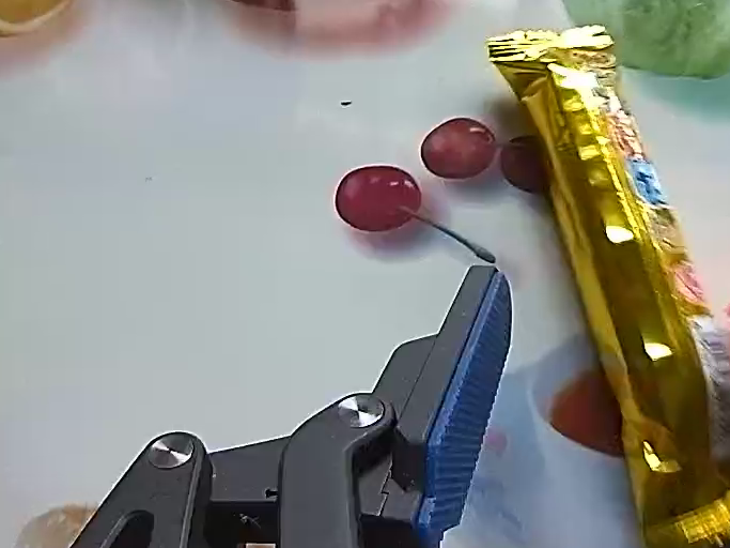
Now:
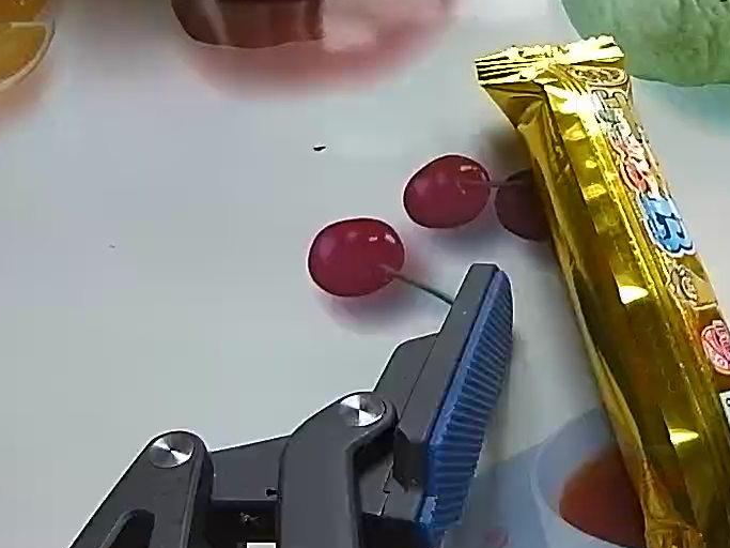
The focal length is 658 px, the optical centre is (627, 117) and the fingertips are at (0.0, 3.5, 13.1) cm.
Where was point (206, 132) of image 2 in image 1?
[234, 83]
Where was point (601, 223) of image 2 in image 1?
[594, 178]
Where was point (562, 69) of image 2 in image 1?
[561, 51]
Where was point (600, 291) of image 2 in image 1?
[591, 233]
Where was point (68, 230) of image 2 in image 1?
[98, 164]
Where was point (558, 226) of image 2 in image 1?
[556, 180]
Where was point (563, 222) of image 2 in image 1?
[561, 177]
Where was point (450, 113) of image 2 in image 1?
[460, 82]
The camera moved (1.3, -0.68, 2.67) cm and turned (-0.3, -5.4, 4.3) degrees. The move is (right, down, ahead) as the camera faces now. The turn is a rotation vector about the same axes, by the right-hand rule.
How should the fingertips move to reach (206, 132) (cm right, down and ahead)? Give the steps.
In image 1: (234, 83)
Lens distortion: too large to triangulate
Estimated depth ≈ 13.7 cm
Right of the camera ≈ -10.3 cm
Down from the camera ≈ 0.4 cm
From the fingertips = (right, down, depth) - fingertips = (-10.3, 0.4, 13.7) - (0.0, 3.5, 13.1) = (-10.3, -3.1, 0.6) cm
Is that point where the fingertips would close? no
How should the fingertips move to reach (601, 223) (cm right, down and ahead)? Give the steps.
In image 1: (594, 178)
Lens distortion: small
Corrected for the turn = (594, 178) rotated by (0.3, 5.4, -4.3) degrees = (661, 175)
Disparity in x = 661 - 601 = 60 px
Pixels from centre = 661 - 627 = 34 px
Depth = (focal length * move right - pixels from centre * move ahead) / disparity = (658 * 1.3 - 34 * 2.67) / 60 = (855.4 - 90.78) / 60 = 764.62 / 60 = 12.7 cm
Right of the camera = (x - centre x) * depth / focal length = (601 - 627) * 12.7 / 658 = -0.5 cm
Down from the camera = (y - centre y) * depth / focal length = (223 - 117) * 12.7 / 658 = 2.0 cm
From the fingertips = (right, down, depth) - fingertips = (-0.5, 2.0, 12.7) - (0.0, 3.5, 13.1) = (-0.5, -1.5, -0.4) cm
Is that point where the fingertips would close? maybe
